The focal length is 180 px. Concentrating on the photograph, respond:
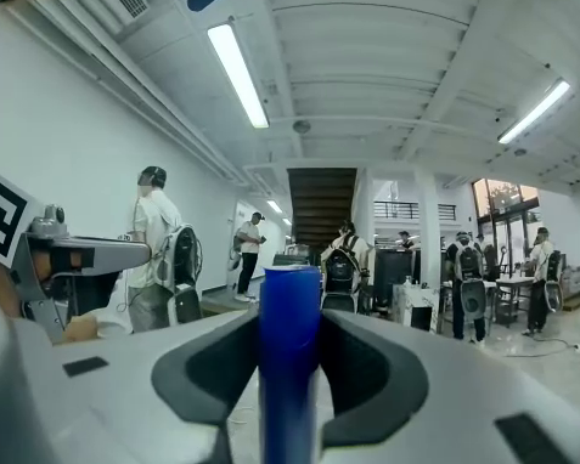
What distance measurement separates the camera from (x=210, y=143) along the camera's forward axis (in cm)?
228.8

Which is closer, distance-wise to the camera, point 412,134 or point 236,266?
point 412,134

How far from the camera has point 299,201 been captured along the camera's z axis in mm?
4054

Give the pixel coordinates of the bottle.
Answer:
(291, 391)

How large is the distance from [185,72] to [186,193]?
184.8 centimetres

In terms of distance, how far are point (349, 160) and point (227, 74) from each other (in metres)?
2.239

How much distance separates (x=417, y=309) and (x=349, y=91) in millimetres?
2756

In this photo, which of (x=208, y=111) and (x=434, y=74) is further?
(x=208, y=111)

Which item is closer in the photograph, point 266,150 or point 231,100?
point 231,100

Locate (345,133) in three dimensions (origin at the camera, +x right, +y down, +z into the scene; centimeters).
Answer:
(84.9, -148.2, 245.7)

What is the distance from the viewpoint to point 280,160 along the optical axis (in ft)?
9.814

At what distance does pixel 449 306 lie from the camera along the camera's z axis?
2.434 metres

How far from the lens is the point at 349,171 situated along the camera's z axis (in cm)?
336.1

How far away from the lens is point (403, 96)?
5.324 feet

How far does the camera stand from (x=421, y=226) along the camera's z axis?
2.667m

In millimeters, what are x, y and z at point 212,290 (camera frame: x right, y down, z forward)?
(-1623, 1254, 3602)

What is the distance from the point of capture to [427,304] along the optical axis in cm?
193.0

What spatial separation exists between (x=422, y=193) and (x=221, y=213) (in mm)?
3849
